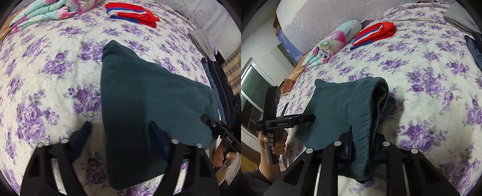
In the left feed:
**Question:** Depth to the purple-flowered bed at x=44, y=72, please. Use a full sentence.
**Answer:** From where the picture was taken, the purple-flowered bed at x=44, y=72 is about 10 cm away.

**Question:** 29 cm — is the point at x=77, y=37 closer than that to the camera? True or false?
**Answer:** true

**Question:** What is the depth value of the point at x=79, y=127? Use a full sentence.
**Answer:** The estimated depth of the point at x=79, y=127 from the camera is 10 cm.

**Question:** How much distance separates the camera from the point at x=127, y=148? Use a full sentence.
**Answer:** Relative to the camera, the point at x=127, y=148 sits at a depth of 10 cm.

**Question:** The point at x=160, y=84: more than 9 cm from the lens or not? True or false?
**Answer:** true

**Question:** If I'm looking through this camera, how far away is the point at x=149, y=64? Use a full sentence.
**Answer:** The distance from the camera to the point at x=149, y=64 is 14 cm.

